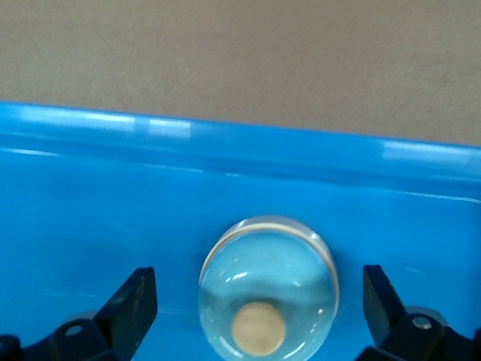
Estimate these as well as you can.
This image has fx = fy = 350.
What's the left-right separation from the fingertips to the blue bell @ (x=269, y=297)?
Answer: Right by 0.2 in.
